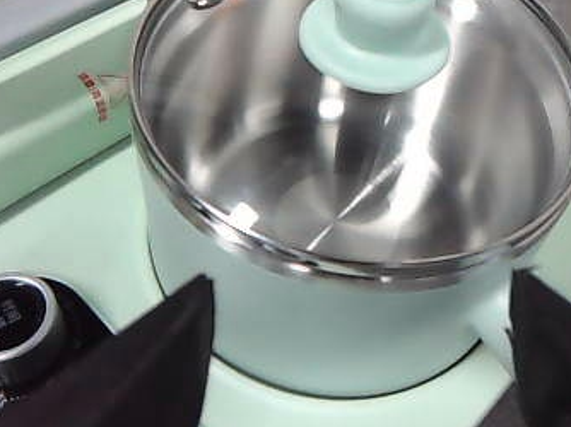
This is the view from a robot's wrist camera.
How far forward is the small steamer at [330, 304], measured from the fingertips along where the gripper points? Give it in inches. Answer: 3.3 inches
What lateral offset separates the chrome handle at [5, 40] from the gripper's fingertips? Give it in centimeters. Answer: left: 12.7 centimeters
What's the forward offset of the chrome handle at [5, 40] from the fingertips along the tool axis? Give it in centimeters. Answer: 16.4 centimeters
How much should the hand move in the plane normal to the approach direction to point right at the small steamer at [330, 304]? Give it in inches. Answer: left: 0.4 inches, down: 2.4 inches
